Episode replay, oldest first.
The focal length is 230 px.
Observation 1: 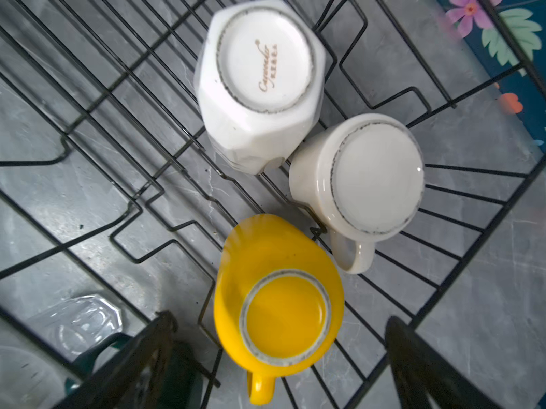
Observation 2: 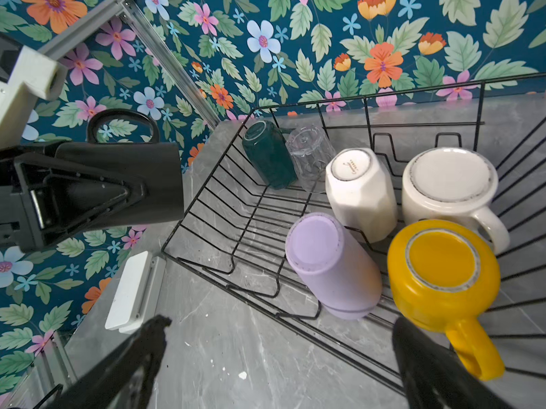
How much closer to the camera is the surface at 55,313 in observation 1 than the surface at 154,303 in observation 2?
26.2 centimeters.
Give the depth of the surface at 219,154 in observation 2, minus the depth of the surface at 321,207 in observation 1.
54.6 centimeters.
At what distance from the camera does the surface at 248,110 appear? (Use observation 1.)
10.4 centimeters.
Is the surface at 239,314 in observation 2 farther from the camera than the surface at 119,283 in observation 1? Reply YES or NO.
YES.
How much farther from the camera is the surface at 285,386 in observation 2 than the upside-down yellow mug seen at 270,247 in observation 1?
17.7 centimeters.
